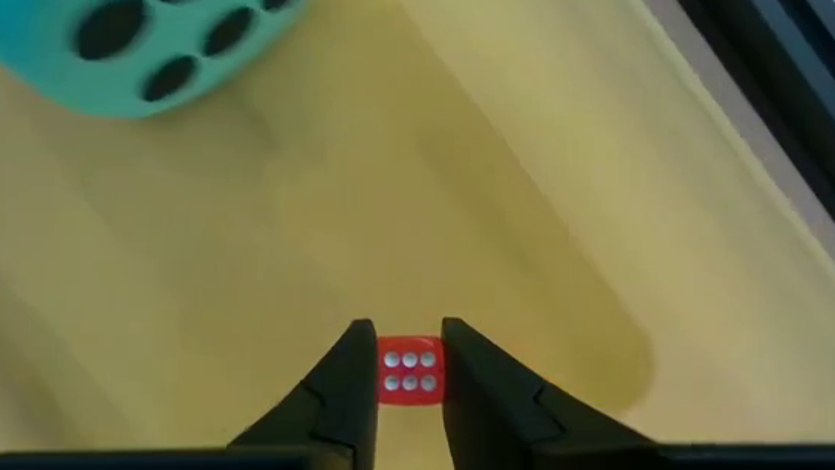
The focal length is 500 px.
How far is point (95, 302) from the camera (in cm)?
15.5
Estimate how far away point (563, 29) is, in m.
0.158
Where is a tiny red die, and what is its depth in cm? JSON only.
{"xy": [412, 352], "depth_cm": 10.2}
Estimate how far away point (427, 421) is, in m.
0.160
